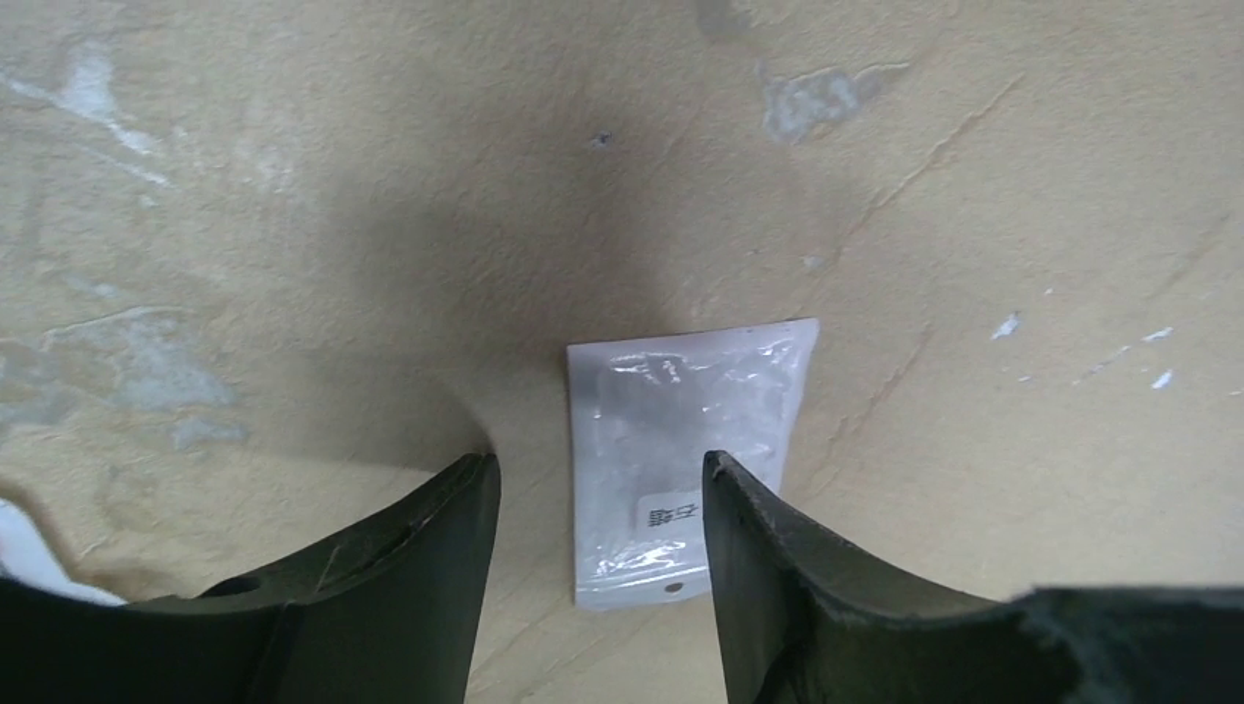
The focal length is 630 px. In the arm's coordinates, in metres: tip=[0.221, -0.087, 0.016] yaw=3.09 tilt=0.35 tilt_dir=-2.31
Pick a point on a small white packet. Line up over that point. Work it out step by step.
Small white packet: pixel (677, 442)
Where the gripper would land: (593, 446)
Gap right in the picture ≈ 0.021 m
Gap up in the picture ≈ -0.002 m
Picture right, in the arm's axes = (cos(yaw), sin(yaw)) = (cos(3.09), sin(3.09)) = (-0.999, 0.052)
Picture up, in the arm's axes = (-sin(yaw), cos(yaw)) = (-0.052, -0.999)
Move = gap right × picture right + gap up × picture up = 0.021 × (-0.999, 0.052) + (-0.002) × (-0.052, -0.999) = (-0.021, 0.003) m
Goal = tip + move = (0.221, -0.087) + (-0.021, 0.003) = (0.200, -0.084) m
Distance to move = √((-0.021)² + 0.003²) = 0.021 m
Lined up already (within 0.02 m)? 0.021 ≥ 0.02, so no
